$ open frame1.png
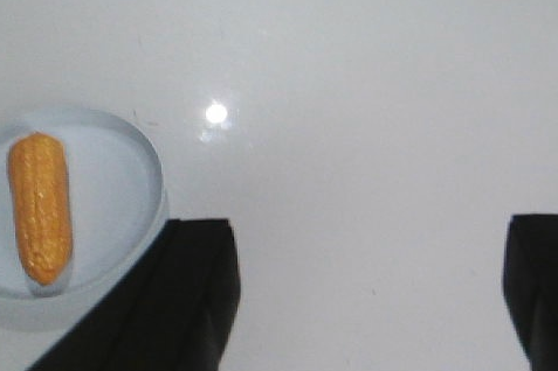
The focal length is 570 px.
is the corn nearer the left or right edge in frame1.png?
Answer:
Left.
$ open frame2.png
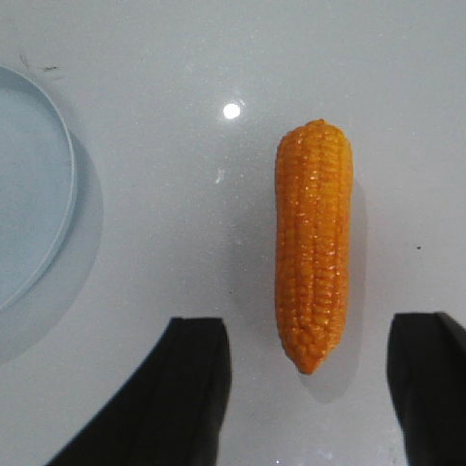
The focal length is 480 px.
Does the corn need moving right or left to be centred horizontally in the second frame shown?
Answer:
Left.
